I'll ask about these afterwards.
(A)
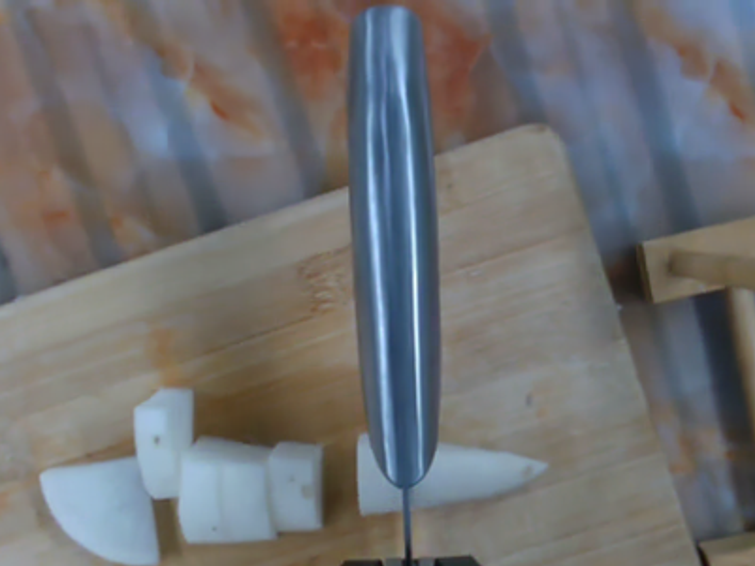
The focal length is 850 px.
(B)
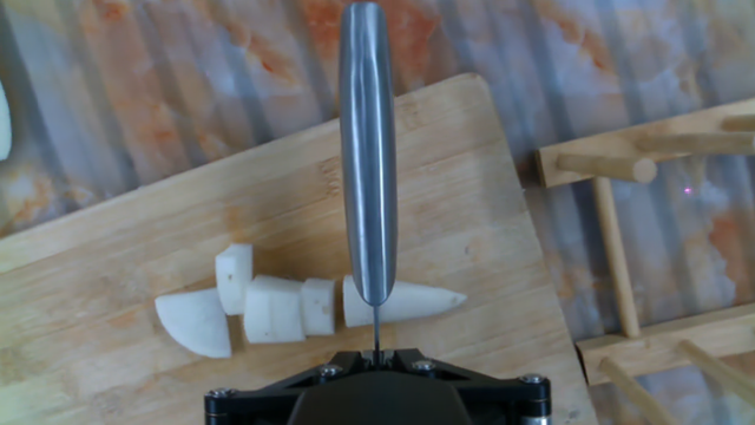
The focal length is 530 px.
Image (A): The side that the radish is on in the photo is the left.
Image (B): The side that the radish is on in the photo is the left.
